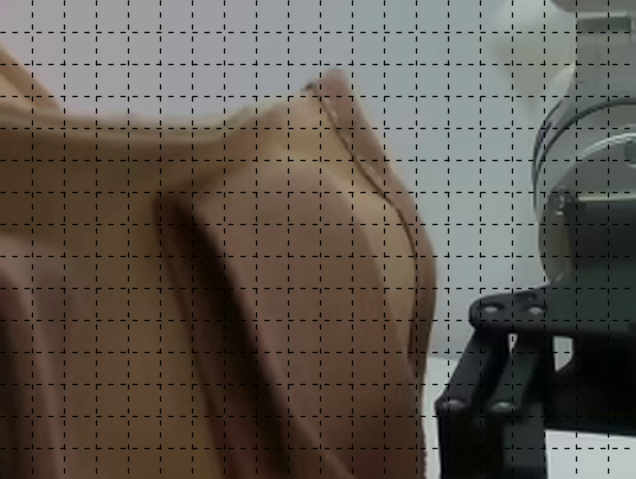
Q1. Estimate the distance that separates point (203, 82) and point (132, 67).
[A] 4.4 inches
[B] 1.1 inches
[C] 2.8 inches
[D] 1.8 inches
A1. [D]

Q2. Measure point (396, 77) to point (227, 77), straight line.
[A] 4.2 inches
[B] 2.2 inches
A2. [A]

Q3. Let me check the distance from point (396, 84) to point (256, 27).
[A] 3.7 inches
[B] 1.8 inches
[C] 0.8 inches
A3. [A]

